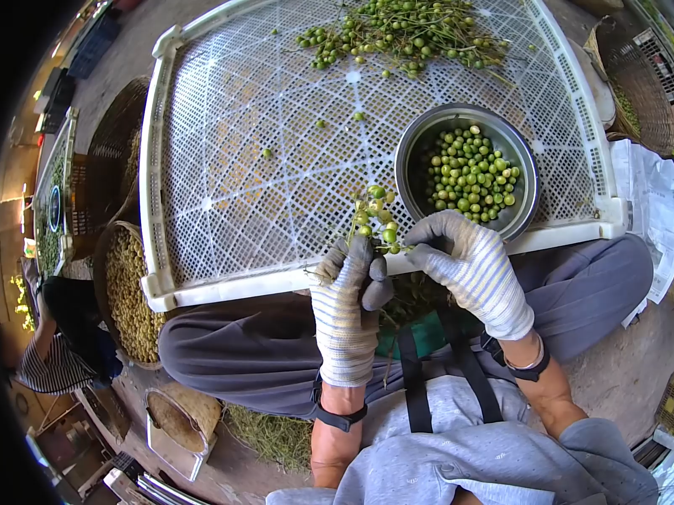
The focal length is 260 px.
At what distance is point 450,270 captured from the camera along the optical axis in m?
0.21

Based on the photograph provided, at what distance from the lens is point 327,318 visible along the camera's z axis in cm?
23.5

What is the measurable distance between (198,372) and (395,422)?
0.29m

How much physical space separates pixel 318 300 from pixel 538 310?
0.33 meters

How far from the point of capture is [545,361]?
22.0 cm

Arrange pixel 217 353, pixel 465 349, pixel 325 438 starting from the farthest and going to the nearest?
1. pixel 465 349
2. pixel 217 353
3. pixel 325 438

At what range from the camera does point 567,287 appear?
26.6cm

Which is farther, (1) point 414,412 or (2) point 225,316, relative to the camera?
(2) point 225,316

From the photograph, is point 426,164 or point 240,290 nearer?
point 426,164

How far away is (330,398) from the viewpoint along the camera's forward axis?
0.26m

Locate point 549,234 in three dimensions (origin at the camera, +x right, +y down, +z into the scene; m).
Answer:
(0.278, -0.028, 0.259)

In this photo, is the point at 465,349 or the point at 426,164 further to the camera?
the point at 465,349

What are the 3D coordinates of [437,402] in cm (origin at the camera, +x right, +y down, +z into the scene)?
(13.1, 20.8, 29.3)

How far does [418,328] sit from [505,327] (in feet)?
1.05

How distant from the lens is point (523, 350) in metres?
0.21

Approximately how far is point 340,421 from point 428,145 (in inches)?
14.46

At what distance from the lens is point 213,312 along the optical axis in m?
0.37

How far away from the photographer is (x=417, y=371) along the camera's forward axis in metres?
0.35

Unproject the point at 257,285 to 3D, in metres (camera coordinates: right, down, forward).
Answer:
(-0.108, 0.043, 0.334)

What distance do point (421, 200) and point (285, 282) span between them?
0.670 feet

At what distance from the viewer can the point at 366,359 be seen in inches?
9.71

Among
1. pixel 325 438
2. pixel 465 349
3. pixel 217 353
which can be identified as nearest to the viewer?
pixel 325 438

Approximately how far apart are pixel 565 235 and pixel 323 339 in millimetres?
342
